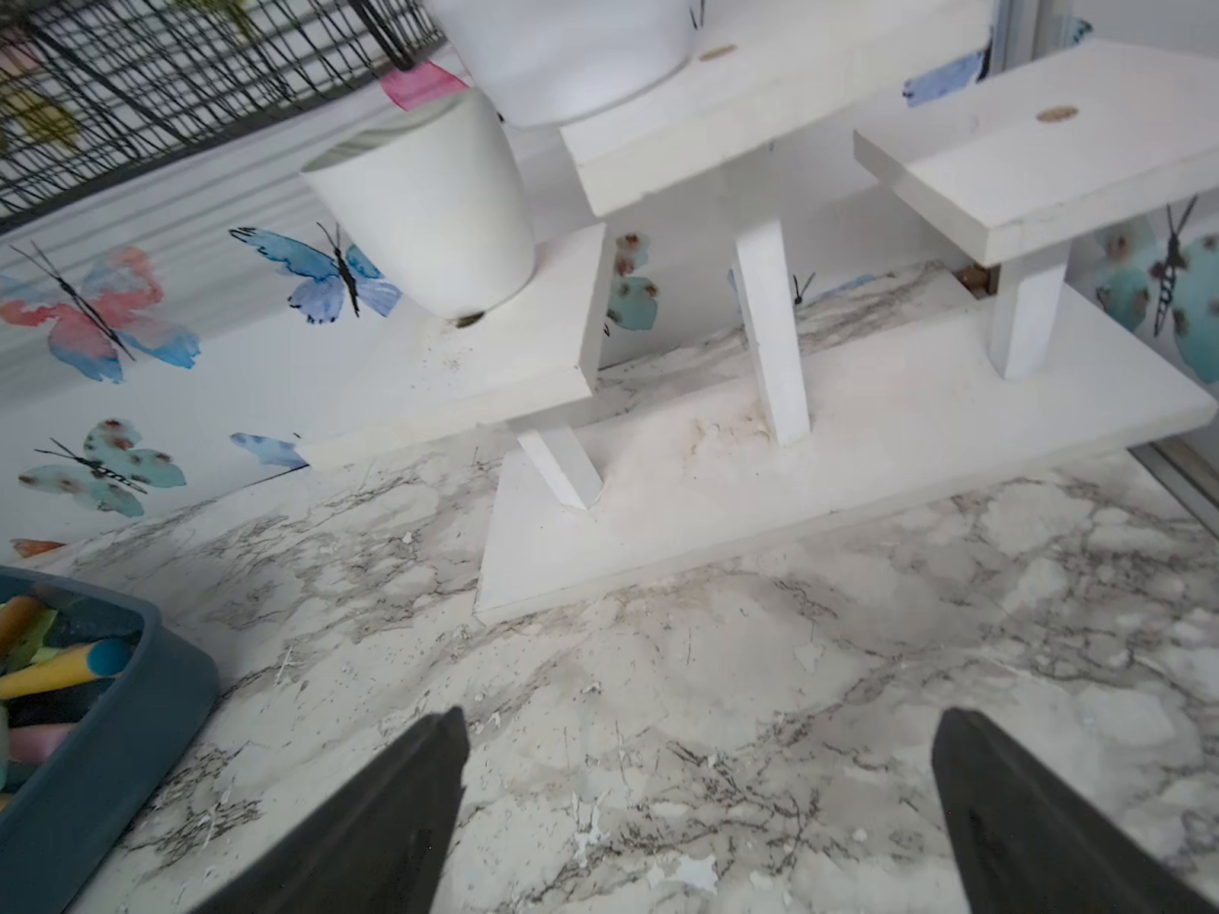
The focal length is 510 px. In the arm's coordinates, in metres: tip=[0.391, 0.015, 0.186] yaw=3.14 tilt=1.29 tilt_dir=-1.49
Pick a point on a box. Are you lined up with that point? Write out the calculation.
Box: at (108, 751)
Spot straight below the gripper: (799, 909)
Error right in the picture ~ -0.391 m
Error up in the picture ~ 0.070 m
Picture right, in the arm's axes = (cos(yaw), sin(yaw)) = (cos(3.14), sin(3.14)) = (-1.000, 0.002)
Picture up, in the arm's axes = (-sin(yaw), cos(yaw)) = (-0.002, -1.000)
Move = error right * picture right + error up * picture up = -0.391 * (-1.000, 0.002) + 0.070 * (-0.002, -1.000) = (0.391, -0.071) m
Target = tip + move = (0.391, 0.015) + (0.391, -0.071) = (0.782, -0.056) m
Length of the move = sqrt(0.391**2 + (-0.071)**2) = 0.397 m
Lined up (within 0.02 m)? 0.397 >= 0.02, so no
